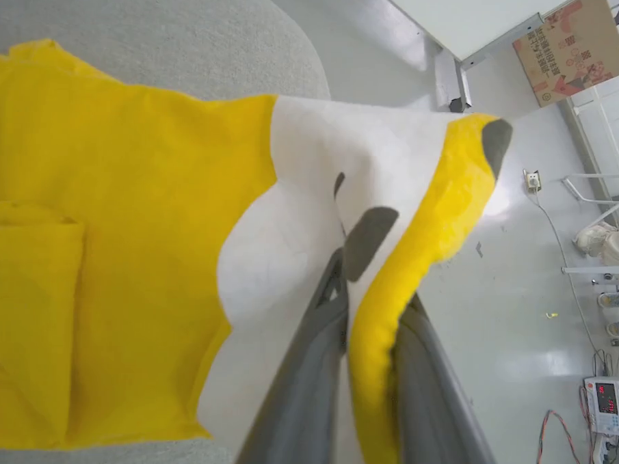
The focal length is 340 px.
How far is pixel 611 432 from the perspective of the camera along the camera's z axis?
61.76 inches

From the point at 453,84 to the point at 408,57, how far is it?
27.5 cm

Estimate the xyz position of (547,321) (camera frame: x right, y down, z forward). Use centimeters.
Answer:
(120.9, 46.0, 158.5)

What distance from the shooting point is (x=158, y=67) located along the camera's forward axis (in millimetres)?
220

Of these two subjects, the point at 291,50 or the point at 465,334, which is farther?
the point at 465,334

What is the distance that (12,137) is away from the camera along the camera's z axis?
144 mm

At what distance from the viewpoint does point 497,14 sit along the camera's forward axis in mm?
978

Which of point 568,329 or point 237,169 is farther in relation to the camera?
point 568,329

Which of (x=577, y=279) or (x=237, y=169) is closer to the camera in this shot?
(x=237, y=169)

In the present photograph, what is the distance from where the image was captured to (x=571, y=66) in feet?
6.072

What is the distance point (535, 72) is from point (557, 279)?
1347mm

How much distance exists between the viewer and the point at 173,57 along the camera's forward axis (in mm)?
229

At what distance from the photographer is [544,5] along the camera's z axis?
93.5 centimetres

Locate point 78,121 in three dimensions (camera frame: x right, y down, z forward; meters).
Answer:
(-0.094, -0.046, 0.149)

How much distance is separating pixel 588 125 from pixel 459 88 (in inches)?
83.76

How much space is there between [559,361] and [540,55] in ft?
6.024

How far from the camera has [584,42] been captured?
173.4 centimetres
